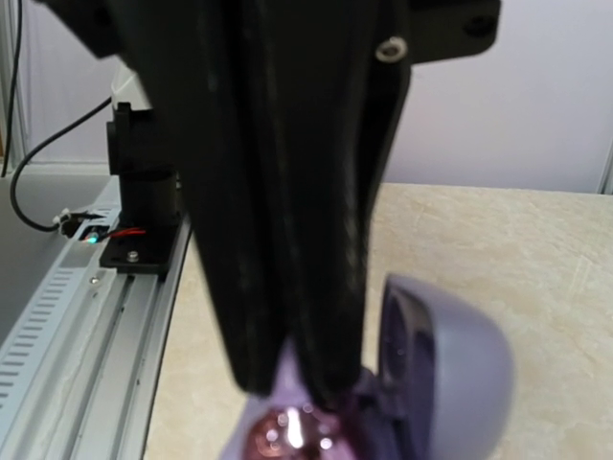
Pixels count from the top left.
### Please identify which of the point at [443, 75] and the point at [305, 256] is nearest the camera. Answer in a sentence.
Of the point at [305, 256] and the point at [443, 75], the one nearer the lens is the point at [305, 256].

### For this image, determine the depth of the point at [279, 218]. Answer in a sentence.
The point at [279, 218] lies at roughly 2.4 inches from the camera.

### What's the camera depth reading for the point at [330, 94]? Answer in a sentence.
The point at [330, 94] sits 2.3 inches from the camera.

